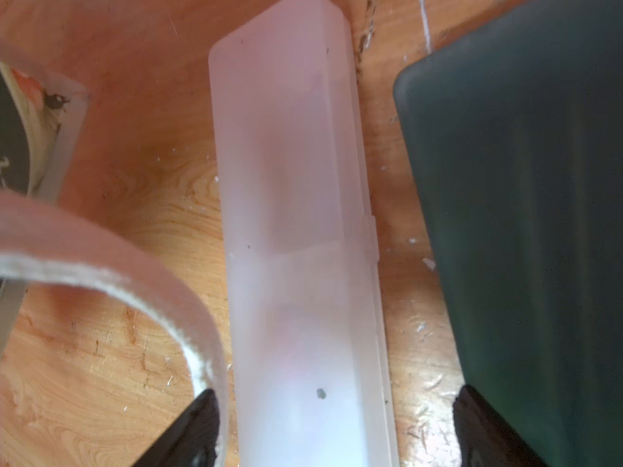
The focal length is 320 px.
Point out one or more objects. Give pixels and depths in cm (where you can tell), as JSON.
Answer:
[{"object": "bag handle", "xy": [92, 261]}, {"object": "dark green case", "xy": [583, 192], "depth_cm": 8.5}, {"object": "frosted white pencil case", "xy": [302, 242], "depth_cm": 12.4}]

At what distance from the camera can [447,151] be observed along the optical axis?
108 mm

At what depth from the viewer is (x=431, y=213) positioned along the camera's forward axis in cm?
11.2

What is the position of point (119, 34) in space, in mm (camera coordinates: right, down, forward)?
(-154, -151, 267)

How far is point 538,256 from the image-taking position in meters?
0.092

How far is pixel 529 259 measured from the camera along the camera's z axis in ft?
0.306

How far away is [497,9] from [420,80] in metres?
0.034

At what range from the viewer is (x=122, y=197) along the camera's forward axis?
26.3 centimetres

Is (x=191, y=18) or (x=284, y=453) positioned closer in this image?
(x=284, y=453)

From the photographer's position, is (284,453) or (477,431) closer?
(477,431)

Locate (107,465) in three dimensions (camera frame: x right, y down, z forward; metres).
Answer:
(-0.164, 0.176, 0.279)

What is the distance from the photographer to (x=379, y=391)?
0.392 ft

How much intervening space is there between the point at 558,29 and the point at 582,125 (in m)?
0.029

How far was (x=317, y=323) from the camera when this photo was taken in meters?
0.121

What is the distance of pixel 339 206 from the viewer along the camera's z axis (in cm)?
11.6

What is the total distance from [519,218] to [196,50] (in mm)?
208

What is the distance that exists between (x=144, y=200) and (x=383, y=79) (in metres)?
0.193

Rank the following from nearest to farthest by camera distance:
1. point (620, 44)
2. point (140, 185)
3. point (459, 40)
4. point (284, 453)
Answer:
point (620, 44), point (459, 40), point (284, 453), point (140, 185)
